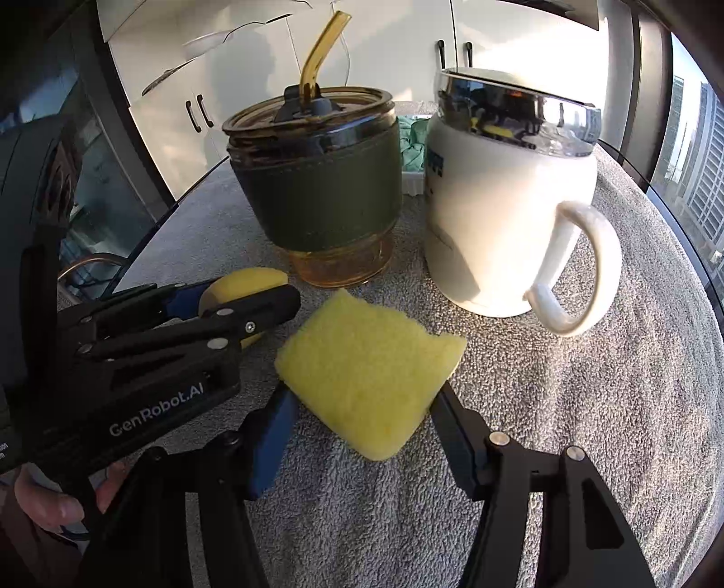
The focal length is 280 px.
Find which of the spot at x=383, y=238 and the spot at x=567, y=218 lies farther from the camera.
The spot at x=383, y=238.

Compute the depth of the spot at x=443, y=237 in camera coordinates. In cm, please.
About 12.7 centimeters.

Depth to the spot at x=176, y=185, please. In cm, please.
About 88.2 centimeters.

Who is nearer to the camera, the spot at x=410, y=363 or the spot at x=184, y=333?
The spot at x=184, y=333.

How far off is the spot at x=567, y=218 from the spot at x=184, y=333? In cm, please.
About 14.5 centimeters.

How far off is the spot at x=436, y=315 from whoever took this picture? In cm, please.
About 15.1 centimeters.

